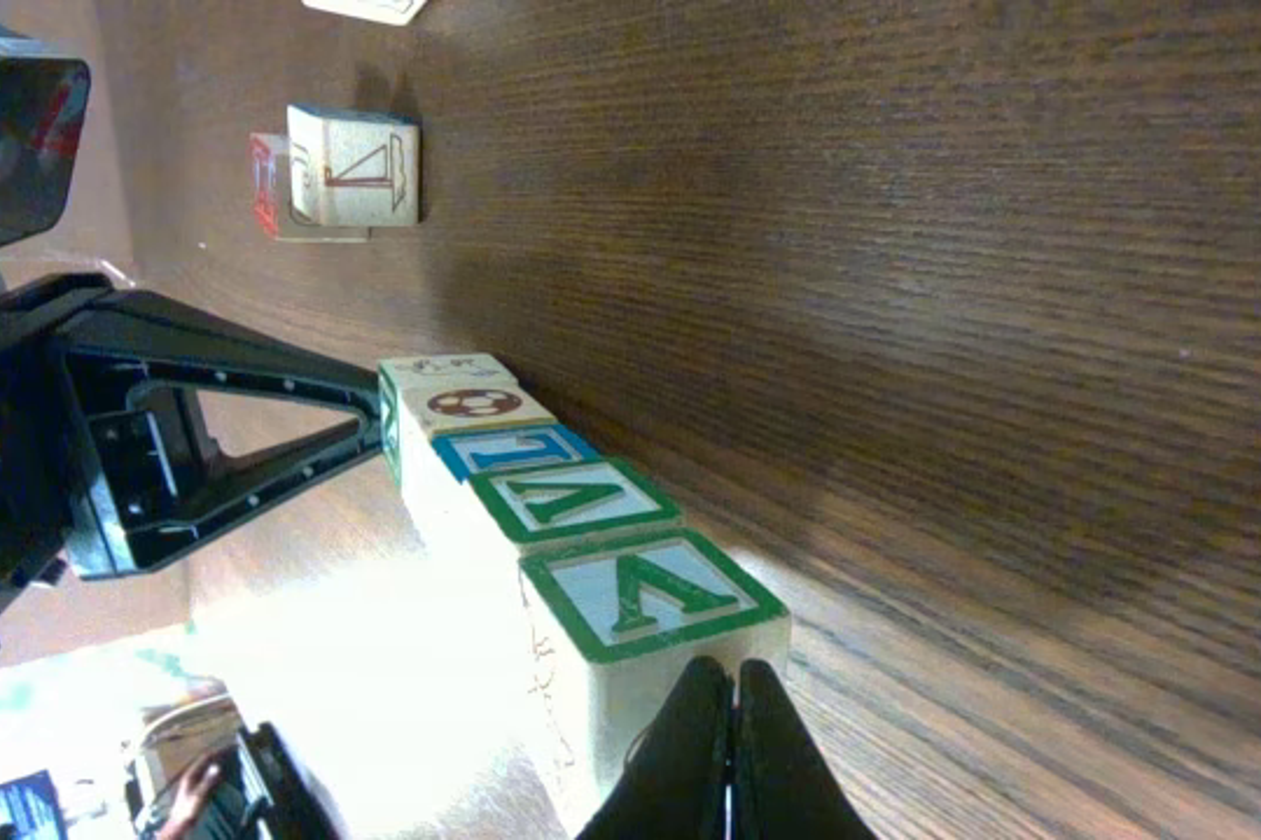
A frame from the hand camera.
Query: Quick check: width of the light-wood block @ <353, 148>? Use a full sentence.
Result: A grasp on the light-wood block @ <353, 148> requires a jaw opening of about 35 mm.
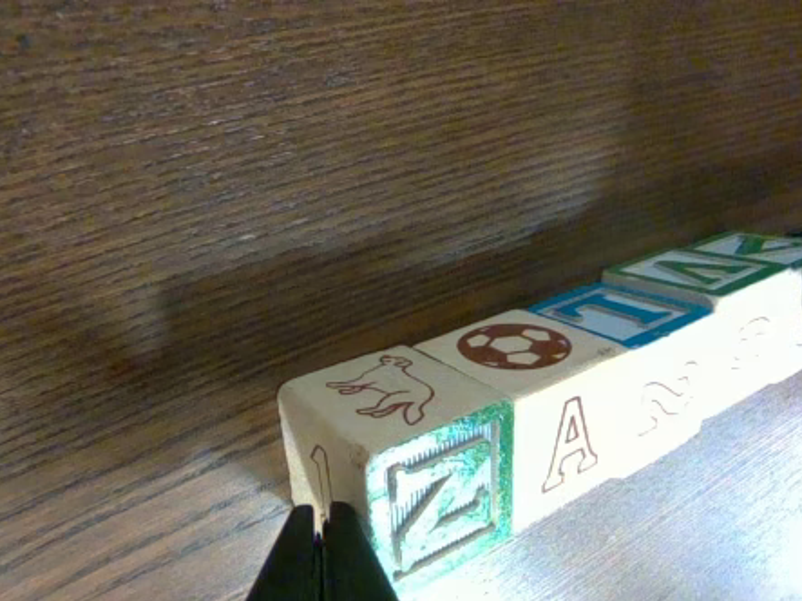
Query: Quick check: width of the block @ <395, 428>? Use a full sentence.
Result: A grasp on the block @ <395, 428> requires a jaw opening of about 41 mm.
